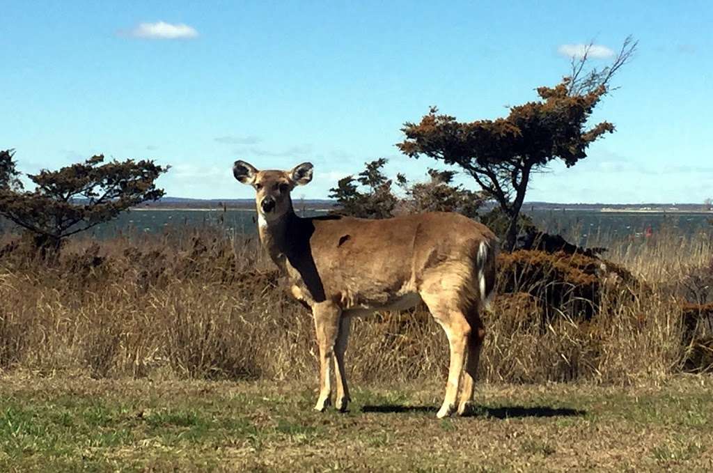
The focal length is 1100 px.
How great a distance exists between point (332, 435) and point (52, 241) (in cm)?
1174

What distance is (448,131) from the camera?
18.0 meters

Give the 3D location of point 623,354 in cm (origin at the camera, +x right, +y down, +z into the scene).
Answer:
(331, 146, 1357)

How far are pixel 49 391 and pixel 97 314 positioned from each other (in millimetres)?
2678

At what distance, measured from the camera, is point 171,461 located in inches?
333

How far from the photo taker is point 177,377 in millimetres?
13234

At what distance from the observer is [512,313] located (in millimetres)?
13914

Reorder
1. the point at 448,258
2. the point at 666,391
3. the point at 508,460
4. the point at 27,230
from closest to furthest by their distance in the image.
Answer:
the point at 508,460 → the point at 448,258 → the point at 666,391 → the point at 27,230

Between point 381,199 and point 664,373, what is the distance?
6.74 meters

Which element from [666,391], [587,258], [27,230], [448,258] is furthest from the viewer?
[27,230]

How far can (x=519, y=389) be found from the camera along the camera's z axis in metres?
12.5

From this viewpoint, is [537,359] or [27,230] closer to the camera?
[537,359]

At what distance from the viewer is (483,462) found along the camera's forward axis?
27.8 ft

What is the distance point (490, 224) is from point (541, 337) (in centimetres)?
459

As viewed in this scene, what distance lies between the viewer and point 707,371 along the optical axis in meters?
14.0

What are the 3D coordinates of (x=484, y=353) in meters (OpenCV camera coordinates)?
(1.57, 1.44, 13.48)

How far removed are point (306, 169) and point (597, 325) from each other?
496 centimetres

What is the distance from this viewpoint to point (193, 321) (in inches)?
538

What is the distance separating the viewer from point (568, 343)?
13719 mm

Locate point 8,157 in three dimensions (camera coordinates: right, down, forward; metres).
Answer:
(-7.31, -1.65, 23.03)

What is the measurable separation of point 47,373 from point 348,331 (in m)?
4.25

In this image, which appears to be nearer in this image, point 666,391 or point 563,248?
point 666,391

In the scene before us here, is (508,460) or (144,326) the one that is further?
(144,326)
